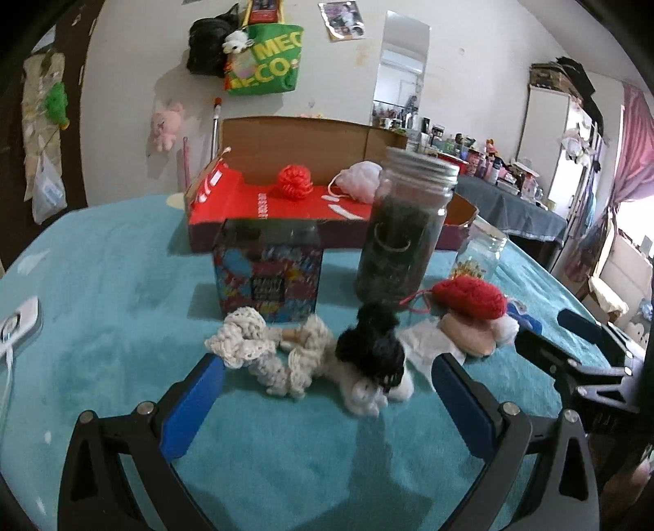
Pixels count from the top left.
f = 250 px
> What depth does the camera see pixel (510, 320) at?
Around 180 mm
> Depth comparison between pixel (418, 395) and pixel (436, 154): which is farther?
Pixel (436, 154)
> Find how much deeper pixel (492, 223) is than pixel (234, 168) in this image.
Around 488 mm
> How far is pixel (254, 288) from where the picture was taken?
Around 158 mm
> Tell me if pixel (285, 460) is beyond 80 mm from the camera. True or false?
True
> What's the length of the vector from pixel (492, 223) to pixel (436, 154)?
Around 459 mm
